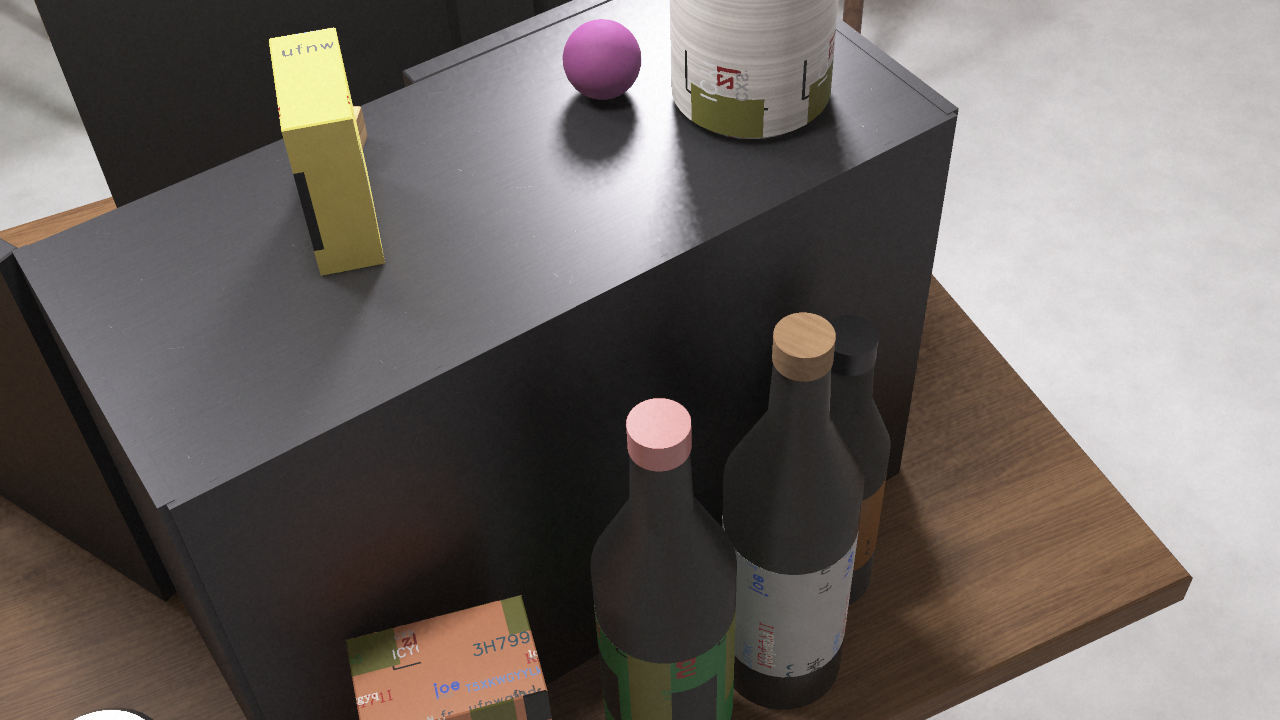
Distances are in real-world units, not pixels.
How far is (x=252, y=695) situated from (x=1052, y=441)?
1.898 feet

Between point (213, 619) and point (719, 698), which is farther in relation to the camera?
point (719, 698)

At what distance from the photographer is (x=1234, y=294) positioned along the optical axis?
6.603 ft

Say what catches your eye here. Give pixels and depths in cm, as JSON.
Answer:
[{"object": "ball", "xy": [602, 59], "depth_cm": 78.5}, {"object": "box", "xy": [325, 150], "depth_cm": 67.7}]

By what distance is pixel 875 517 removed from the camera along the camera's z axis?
2.979 feet

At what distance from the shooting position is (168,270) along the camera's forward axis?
2.424ft

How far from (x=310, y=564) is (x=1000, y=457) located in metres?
0.52

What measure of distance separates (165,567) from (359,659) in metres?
0.25

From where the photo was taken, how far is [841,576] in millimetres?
827

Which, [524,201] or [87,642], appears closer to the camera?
[524,201]

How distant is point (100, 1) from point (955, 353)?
0.64 m

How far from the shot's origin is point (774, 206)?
0.76m

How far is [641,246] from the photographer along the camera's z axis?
73.9 centimetres

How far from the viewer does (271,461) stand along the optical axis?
25.93 inches

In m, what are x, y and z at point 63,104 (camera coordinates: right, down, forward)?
(-0.918, -0.407, 2.368)

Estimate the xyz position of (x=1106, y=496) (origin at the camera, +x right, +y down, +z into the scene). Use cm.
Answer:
(31.9, 9.3, 101.7)

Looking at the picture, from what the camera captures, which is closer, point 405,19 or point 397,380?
point 397,380

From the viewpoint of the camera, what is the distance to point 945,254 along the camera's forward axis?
2.08m
